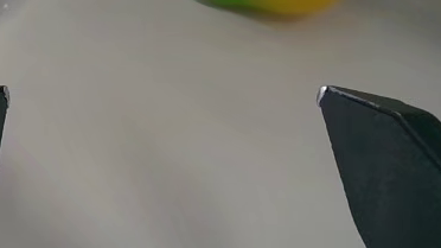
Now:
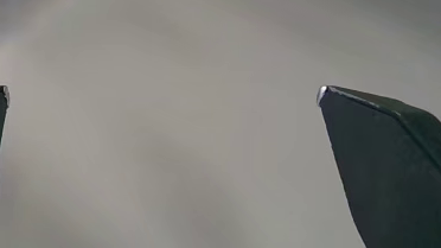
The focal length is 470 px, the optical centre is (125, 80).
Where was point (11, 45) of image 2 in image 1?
[4, 27]
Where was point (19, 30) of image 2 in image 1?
[11, 13]
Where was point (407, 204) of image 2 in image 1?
on the gripper
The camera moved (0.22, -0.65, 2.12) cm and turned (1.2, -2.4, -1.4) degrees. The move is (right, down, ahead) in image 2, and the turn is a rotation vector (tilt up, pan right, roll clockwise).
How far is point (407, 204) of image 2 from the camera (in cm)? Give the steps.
Match in image 1: it moves with the camera, so can't triangulate
Estimated depth ≈ 7.2 cm
